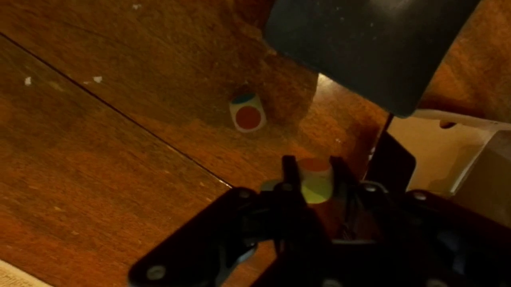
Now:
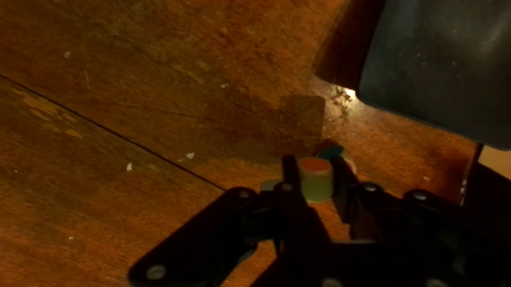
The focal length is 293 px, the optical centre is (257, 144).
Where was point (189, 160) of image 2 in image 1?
[96, 84]
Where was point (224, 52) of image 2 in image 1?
out of view
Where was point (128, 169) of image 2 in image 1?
[27, 83]
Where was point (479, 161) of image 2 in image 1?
[387, 130]
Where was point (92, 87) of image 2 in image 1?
out of view
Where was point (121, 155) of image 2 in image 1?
[19, 67]
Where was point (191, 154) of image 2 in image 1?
[99, 78]
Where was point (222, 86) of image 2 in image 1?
[134, 6]
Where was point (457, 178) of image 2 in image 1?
[367, 144]
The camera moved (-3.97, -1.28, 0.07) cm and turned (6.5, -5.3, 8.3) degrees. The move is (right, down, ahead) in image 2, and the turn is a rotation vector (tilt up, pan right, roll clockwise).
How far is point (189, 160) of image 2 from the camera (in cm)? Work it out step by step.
Same point in image 1: (96, 84)
Lens distortion: small
Without the rotation = (96, 84) rotated by (-6.5, 5.3, -8.3) degrees = (127, 140)
Shift in x = 127 - 189 = -62 px
Pixels from centre = 127 - 257 = -130 px
Depth = (focal length * move right - pixels from centre * move ahead) / shift = (293 * (-3.97) - (-130) * 0.07) / (-62) = (-1163.21 - (-9.1)) / (-62) = -1154.11 / (-62) = 18.6 cm
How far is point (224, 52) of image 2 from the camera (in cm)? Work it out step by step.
Same point in image 1: out of view, so can't triangulate
Depth by eye ~ 16.6 cm
